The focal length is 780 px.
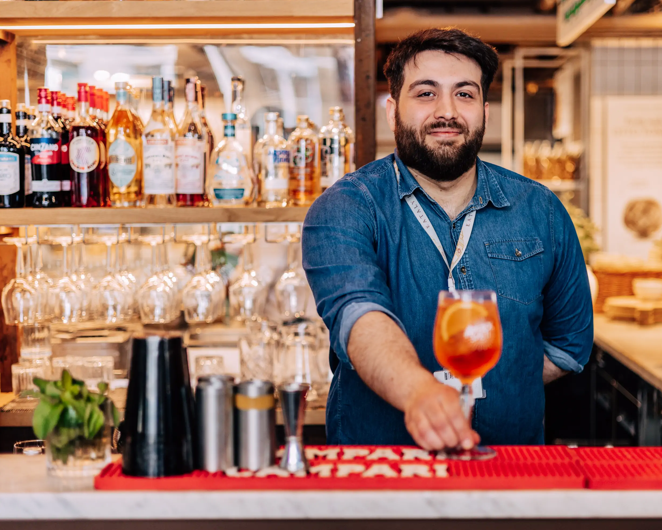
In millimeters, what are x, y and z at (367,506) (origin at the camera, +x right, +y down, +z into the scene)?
(50, 333, 1072)

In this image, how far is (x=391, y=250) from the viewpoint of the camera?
1.70m

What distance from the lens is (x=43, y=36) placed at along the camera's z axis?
253 cm

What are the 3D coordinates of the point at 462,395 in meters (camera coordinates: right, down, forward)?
(0.20, 0.20, 1.20)

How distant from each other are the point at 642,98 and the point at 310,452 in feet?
14.9

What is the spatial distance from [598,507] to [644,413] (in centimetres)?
197

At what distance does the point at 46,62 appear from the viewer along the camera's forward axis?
2.55 m

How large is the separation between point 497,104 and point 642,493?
526 cm

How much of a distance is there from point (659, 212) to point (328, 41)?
334cm

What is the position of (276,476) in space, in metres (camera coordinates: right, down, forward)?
(-0.08, 0.30, 1.12)

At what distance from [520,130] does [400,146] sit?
3.90m

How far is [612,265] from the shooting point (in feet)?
13.8

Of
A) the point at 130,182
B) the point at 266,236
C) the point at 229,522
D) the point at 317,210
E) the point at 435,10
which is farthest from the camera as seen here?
the point at 435,10

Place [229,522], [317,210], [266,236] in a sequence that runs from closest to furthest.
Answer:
[229,522], [317,210], [266,236]

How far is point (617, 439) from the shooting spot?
11.0 ft

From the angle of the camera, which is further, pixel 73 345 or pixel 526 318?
pixel 73 345

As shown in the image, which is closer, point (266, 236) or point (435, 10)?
point (266, 236)

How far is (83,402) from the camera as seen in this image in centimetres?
117

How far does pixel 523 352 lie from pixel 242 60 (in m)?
1.42

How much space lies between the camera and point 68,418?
116 centimetres

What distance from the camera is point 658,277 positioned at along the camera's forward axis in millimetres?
4146

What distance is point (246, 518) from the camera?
1083 mm

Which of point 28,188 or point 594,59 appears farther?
point 594,59
